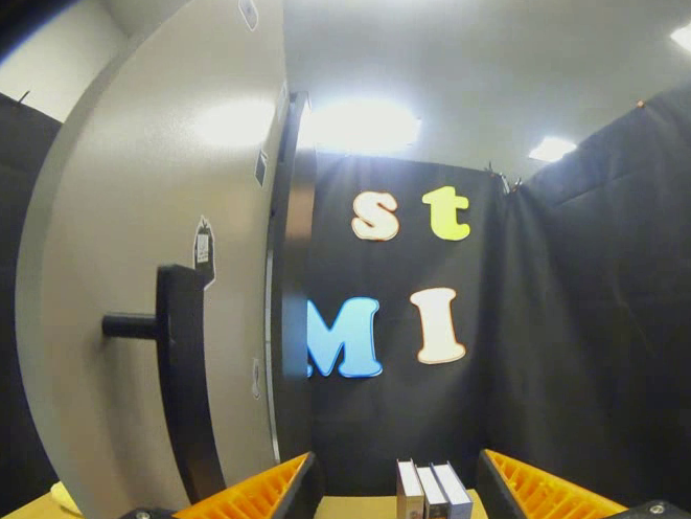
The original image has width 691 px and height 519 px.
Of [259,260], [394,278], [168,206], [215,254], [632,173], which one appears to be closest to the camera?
[168,206]

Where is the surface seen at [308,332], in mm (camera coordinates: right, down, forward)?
(-113, 242, 973)

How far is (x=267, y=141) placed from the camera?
1.343 feet

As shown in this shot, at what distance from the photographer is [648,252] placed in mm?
604

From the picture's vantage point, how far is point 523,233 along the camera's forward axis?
1181 millimetres

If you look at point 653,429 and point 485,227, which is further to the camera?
point 485,227

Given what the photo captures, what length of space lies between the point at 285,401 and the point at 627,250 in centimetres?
93.3

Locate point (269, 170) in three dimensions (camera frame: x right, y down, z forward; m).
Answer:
(-0.104, -0.137, 0.428)

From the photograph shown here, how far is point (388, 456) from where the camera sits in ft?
2.567

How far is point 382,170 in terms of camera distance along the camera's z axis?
1.482 meters

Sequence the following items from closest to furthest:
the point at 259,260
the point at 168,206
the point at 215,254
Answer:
1. the point at 168,206
2. the point at 215,254
3. the point at 259,260

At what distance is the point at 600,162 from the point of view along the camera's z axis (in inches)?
32.93

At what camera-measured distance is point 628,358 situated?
1.936ft

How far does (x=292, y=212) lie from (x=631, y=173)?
3.142 feet

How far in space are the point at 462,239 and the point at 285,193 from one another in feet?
3.241

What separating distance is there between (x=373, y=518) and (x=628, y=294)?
0.911 m

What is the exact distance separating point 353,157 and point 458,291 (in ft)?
2.834

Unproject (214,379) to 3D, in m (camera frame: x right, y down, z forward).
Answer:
(-0.112, 0.106, 0.246)

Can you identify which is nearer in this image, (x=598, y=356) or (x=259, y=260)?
(x=259, y=260)

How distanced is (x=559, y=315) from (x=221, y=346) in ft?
3.299

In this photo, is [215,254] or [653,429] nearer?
[215,254]

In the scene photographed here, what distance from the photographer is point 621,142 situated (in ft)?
2.429

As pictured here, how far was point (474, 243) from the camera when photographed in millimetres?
1263
